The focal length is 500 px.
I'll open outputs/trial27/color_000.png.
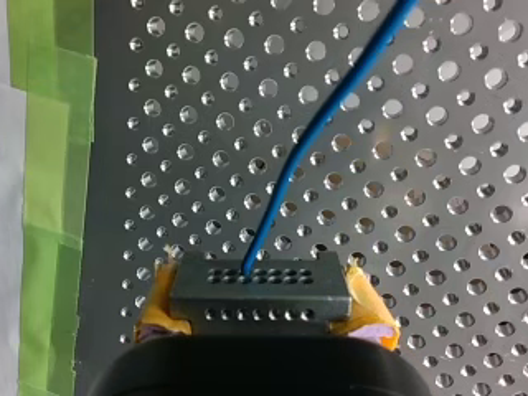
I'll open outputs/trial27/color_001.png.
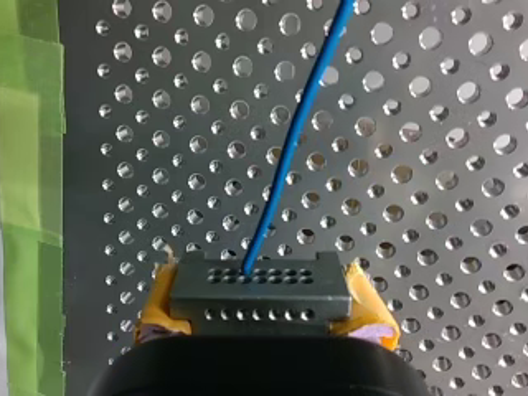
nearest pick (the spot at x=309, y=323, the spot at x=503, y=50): The spot at x=309, y=323.
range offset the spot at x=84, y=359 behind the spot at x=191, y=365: 24 cm.
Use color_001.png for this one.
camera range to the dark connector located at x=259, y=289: 11 cm.
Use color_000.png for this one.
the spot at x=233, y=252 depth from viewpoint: 28 cm.
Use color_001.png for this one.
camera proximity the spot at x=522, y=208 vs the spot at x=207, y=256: The spot at x=522, y=208.
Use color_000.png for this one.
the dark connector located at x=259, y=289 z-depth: 11 cm.
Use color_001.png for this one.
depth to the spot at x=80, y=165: 27 cm.
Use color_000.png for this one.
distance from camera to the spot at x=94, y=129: 27 cm.
